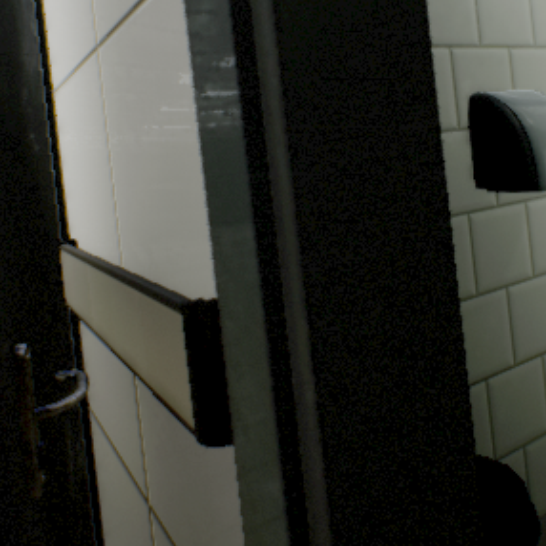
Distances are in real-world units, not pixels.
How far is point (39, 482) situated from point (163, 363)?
0.80ft

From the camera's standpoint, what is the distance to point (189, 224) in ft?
3.14

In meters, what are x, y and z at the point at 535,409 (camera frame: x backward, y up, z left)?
(-1.95, -0.43, -0.84)

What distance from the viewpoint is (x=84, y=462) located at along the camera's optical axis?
2249 millimetres

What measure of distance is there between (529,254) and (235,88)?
59.3 inches

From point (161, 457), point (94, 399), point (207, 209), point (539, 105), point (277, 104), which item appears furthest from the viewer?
point (94, 399)

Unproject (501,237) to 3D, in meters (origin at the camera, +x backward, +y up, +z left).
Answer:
(-1.82, 0.11, -0.71)

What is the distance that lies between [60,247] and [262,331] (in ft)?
4.59

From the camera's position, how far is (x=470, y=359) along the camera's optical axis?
1.81 m

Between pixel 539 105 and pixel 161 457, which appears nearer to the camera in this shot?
pixel 161 457

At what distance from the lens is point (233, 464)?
37.4 inches

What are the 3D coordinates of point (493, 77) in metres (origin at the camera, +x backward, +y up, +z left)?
(-1.74, 0.60, -0.68)

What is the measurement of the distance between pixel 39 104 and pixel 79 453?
1.01 meters

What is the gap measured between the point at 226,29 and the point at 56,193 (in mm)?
1571

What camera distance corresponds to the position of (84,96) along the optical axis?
1.57m

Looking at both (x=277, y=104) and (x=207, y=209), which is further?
(x=207, y=209)

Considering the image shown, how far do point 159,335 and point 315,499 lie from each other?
402 millimetres

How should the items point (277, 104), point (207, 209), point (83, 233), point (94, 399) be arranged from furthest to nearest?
point (94, 399) > point (83, 233) > point (207, 209) > point (277, 104)

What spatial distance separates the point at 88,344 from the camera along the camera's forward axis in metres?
2.06

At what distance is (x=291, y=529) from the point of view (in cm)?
73

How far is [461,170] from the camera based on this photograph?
1.72m

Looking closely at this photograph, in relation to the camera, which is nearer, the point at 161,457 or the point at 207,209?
the point at 207,209

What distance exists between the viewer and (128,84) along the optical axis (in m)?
1.17
